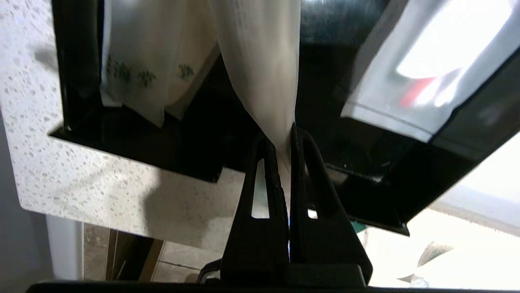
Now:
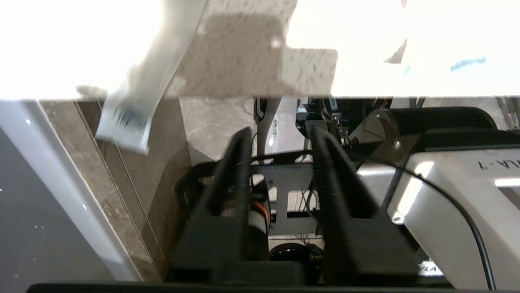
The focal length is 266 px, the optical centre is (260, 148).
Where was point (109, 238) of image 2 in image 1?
[75, 260]
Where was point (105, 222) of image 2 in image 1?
[79, 246]
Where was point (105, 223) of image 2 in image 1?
[78, 247]
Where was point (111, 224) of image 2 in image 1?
[82, 248]
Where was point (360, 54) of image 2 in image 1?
[382, 272]
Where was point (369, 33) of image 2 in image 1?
[392, 266]
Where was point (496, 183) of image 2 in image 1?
out of view
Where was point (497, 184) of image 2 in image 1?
out of view
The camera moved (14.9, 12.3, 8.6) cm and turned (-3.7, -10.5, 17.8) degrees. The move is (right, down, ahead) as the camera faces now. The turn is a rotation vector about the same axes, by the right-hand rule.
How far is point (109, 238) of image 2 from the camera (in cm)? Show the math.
Same point in image 1: (75, 260)
Lens distortion: small
With the camera's turn undone = (75, 260) rotated by (3.7, 10.5, -17.8) degrees = (177, 270)
Shift in x = 177 - 109 = 68 px
Pixels from centre = 177 - 260 = -83 px
Depth = (focal length × move right - pixels from centre × move ahead) / shift = (266 × 14.9 - (-83) × 8.6) / 68 = (3963.4 - (-713.8)) / 68 = 4677.2 / 68 = 68.8 cm
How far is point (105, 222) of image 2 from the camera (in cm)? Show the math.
Same point in image 1: (79, 246)
Lens distortion: small
With the camera's turn undone = (79, 246) rotated by (3.7, 10.5, -17.8) degrees = (176, 257)
Shift in x = 176 - 105 = 71 px
Pixels from centre = 176 - 260 = -84 px
Depth = (focal length × move right - pixels from centre × move ahead) / shift = (266 × 14.9 - (-84) × 8.6) / 71 = (3963.4 - (-722.4)) / 71 = 4685.8 / 71 = 66.0 cm
